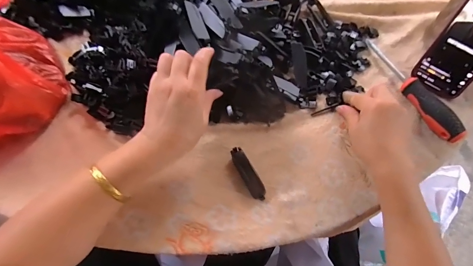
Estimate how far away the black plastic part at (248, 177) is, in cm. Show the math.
Edges: (232, 148), (264, 200)
Real size ≈ 7.8 cm
Size in the image = √((264 - 232)² + (200 - 148)²) = 61 px
Focal length ≈ 270 px
Depth = focal length × real size / size in the image = 270 × 7.8 / 61 = 34.5 cm
